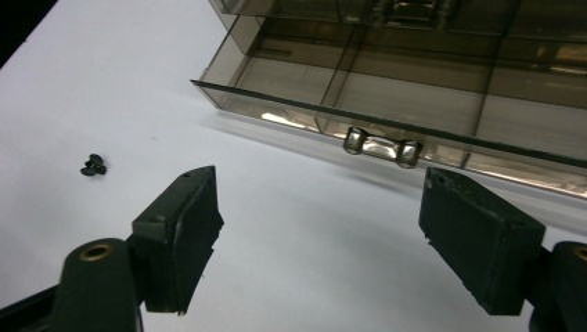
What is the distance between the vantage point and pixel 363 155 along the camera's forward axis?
6.26 inches

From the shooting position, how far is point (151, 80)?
0.236 m

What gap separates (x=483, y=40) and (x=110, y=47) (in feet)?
0.968

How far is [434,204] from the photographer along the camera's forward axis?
8.9 centimetres

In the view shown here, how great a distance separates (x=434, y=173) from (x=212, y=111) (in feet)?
0.507

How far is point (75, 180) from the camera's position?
0.718 feet

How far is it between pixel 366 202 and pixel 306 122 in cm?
6.0

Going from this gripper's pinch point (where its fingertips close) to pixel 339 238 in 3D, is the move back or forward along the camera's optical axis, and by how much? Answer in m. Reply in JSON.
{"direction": "forward", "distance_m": 0.034}

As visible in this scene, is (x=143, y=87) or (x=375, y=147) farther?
(x=143, y=87)

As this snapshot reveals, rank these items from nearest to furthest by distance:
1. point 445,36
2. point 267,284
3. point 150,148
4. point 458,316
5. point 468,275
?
point 468,275 < point 458,316 < point 267,284 < point 445,36 < point 150,148

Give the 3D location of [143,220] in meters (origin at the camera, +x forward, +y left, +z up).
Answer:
(0.065, 0.033, -0.012)

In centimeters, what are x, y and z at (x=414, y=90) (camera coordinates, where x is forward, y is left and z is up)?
(16.4, -6.6, 4.1)

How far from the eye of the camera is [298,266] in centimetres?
14.7

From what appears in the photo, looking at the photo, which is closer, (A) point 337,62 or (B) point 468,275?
(B) point 468,275

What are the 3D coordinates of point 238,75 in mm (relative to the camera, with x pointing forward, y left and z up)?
(202, 36, 61)

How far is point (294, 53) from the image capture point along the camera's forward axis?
199 millimetres

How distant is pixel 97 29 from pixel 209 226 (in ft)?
1.003

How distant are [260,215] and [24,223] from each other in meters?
0.187

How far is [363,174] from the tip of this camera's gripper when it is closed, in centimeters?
5.1

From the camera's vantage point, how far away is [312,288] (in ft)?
0.463

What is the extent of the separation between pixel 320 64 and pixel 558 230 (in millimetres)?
144

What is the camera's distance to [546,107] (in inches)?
5.52

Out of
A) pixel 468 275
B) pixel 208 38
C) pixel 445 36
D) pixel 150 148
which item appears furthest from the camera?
pixel 208 38

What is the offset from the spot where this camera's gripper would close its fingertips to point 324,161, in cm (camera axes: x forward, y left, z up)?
(5.2, -0.8, 0.9)

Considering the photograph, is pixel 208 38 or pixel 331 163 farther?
pixel 208 38

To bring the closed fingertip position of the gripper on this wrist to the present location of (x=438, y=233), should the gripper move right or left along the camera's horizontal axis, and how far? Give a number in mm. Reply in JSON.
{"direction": "right", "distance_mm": 34}

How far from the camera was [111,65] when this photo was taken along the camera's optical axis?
0.261 meters
